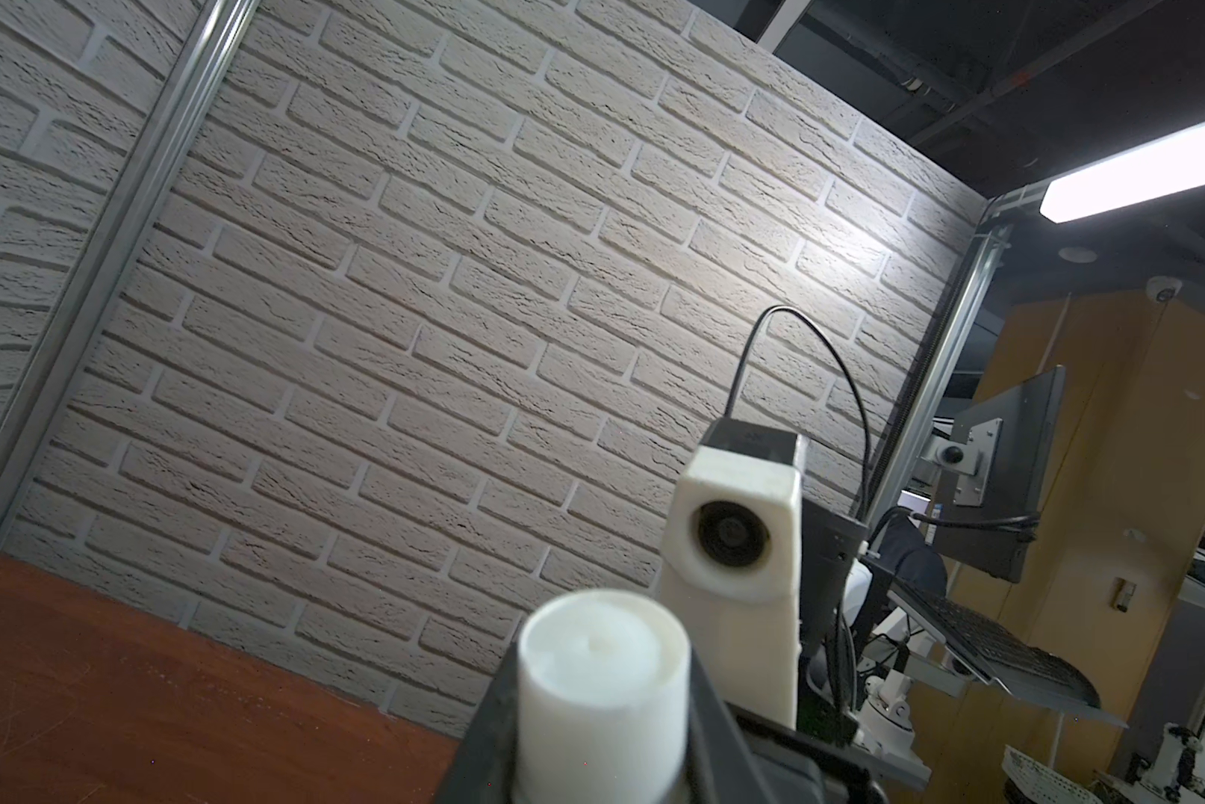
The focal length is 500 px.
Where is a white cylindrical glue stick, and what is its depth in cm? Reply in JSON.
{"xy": [601, 643], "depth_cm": 7.3}
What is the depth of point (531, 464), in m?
0.68
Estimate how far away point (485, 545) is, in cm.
67.3
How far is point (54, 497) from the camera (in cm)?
61.1
